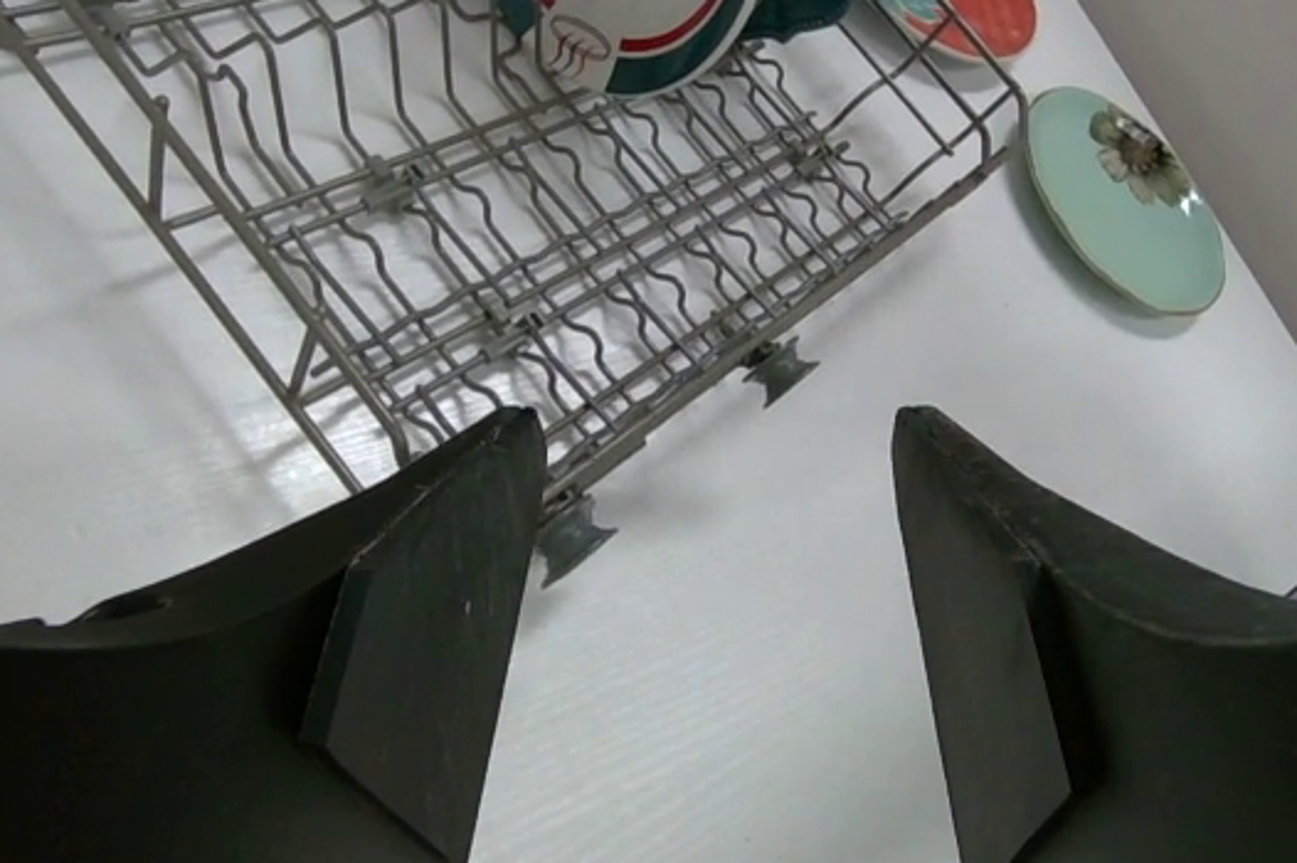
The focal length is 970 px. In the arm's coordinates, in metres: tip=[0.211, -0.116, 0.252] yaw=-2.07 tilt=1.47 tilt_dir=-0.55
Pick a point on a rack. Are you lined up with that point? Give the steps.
Rack: pixel (435, 235)
Where the gripper would land, going straight down: (389, 705)
Error right in the picture ≈ -0.020 m (as if seen from straight overhead; perspective puts the point's pixel right of the landing spot)
Error up in the picture ≈ 0.191 m
Picture right, in the arm's axes = (cos(yaw), sin(yaw)) = (cos(-2.07), sin(-2.07)) = (-0.479, -0.878)
Picture up, in the arm's axes = (-sin(yaw), cos(yaw)) = (0.878, -0.479)
Move = error right × picture right + error up × picture up = -0.020 × (-0.479, -0.878) + 0.191 × (0.878, -0.479) = (0.177, -0.074) m
New position = tip + move = (0.211, -0.116) + (0.177, -0.074) = (0.388, -0.190) m
Length of the move = √(0.177² + (-0.074)²) = 0.192 m
Lined up (within 0.02 m)? 0.192 ≥ 0.02, so no
